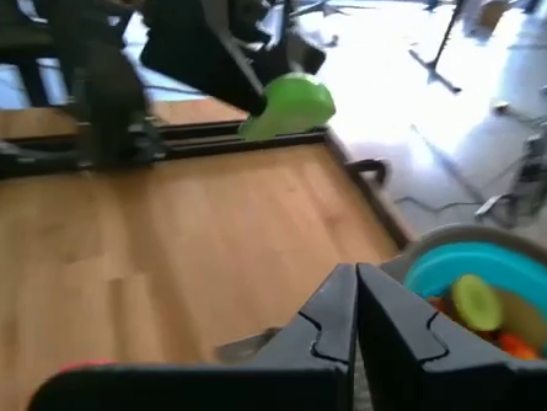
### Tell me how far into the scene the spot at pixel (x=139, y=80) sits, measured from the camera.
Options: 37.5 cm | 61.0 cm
61.0 cm

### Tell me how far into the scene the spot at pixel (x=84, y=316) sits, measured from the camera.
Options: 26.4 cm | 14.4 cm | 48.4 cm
48.4 cm

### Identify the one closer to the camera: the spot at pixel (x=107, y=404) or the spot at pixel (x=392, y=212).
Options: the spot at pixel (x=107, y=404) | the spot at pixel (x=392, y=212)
the spot at pixel (x=107, y=404)

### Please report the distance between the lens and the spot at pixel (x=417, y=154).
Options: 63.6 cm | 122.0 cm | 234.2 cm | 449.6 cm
234.2 cm

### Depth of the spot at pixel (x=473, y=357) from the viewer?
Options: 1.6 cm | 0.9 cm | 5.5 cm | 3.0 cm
5.5 cm

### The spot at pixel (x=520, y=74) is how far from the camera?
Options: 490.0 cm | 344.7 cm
344.7 cm

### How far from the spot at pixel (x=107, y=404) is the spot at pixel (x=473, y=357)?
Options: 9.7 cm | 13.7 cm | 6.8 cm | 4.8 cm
4.8 cm

